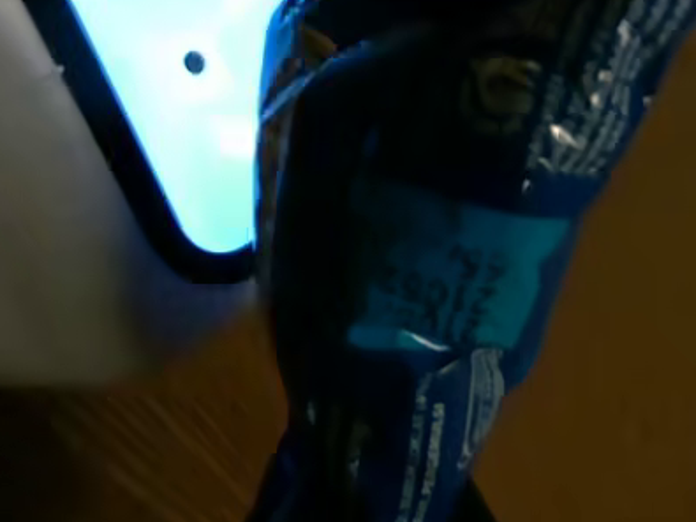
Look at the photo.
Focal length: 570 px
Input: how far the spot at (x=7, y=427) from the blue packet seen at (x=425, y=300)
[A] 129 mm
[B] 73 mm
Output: A
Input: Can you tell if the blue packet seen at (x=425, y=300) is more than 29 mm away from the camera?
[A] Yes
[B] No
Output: A
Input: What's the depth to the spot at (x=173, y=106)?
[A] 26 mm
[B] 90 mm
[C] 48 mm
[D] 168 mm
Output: B
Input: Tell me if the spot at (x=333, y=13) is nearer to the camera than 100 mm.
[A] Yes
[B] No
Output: A
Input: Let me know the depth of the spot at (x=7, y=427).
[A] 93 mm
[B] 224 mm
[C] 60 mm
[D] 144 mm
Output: D
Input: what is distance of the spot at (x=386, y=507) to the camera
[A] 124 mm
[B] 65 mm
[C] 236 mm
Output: B
